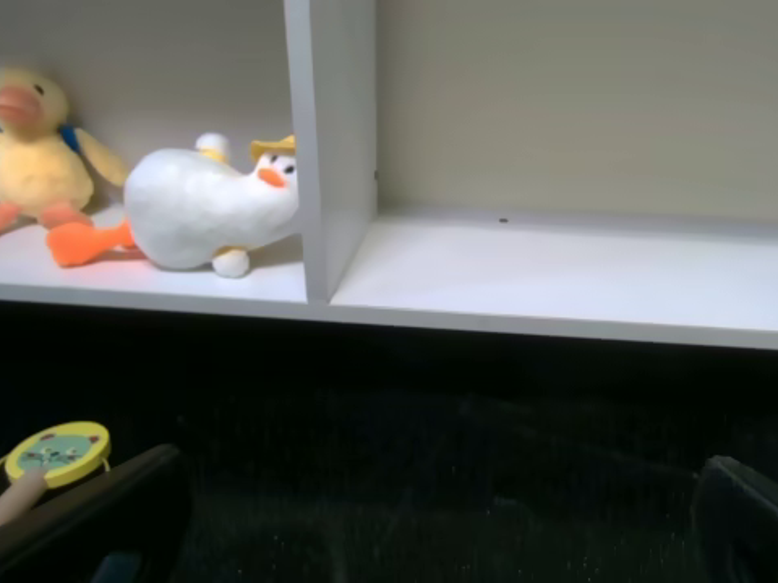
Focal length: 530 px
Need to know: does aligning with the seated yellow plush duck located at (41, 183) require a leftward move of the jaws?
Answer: yes
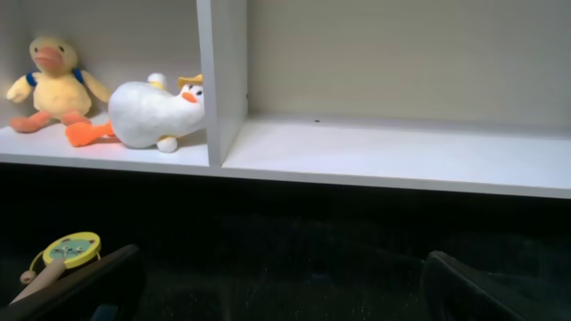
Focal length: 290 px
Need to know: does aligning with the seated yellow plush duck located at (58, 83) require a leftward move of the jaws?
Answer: yes
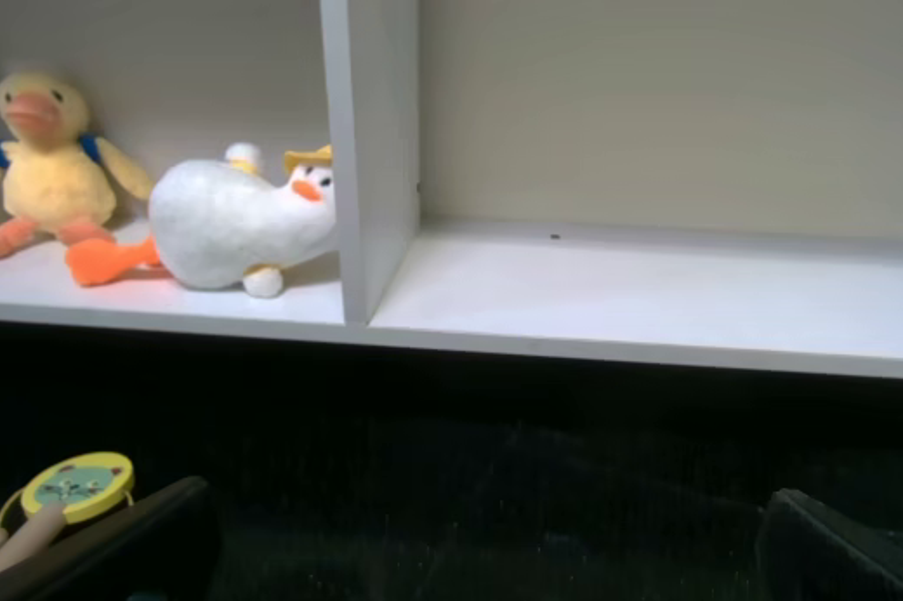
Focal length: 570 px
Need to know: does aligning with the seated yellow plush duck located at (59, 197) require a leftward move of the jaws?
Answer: yes
